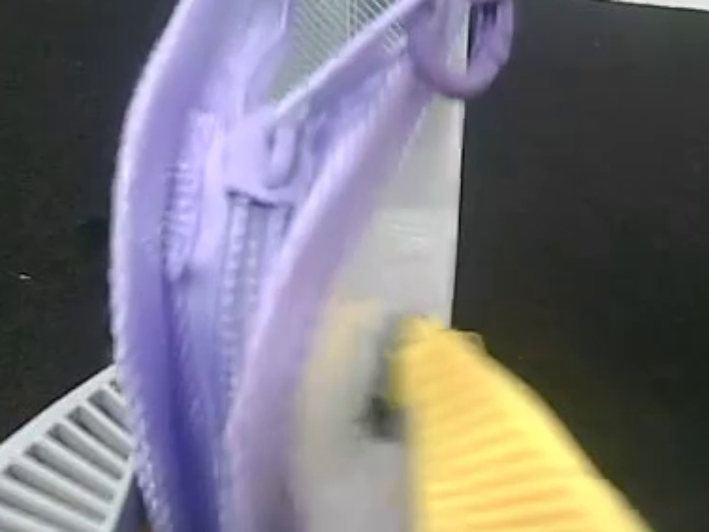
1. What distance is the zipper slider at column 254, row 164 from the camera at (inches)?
4.0 in.
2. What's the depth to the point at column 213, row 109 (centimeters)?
10.6 cm.
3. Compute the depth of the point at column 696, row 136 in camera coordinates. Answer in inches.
16.6 in.
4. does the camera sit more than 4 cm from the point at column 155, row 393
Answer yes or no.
Yes.
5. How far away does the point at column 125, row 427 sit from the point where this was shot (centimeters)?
10.5 cm.
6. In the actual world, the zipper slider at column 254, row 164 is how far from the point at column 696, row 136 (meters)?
0.370 m.
